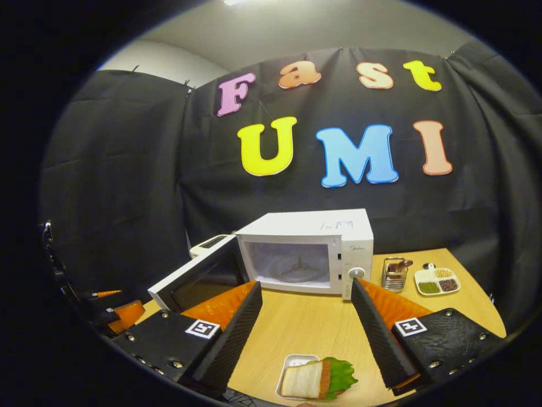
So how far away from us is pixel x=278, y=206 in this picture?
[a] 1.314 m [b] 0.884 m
b

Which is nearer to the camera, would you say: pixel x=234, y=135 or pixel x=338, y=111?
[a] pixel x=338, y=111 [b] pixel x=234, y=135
a

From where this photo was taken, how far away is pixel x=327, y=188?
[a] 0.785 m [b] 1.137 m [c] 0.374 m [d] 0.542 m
a

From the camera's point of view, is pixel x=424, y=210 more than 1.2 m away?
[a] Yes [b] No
b

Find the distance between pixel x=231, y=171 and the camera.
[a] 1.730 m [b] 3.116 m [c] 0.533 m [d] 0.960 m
d

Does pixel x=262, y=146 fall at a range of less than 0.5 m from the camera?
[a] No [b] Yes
a

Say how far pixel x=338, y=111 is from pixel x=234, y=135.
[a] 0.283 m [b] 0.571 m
b

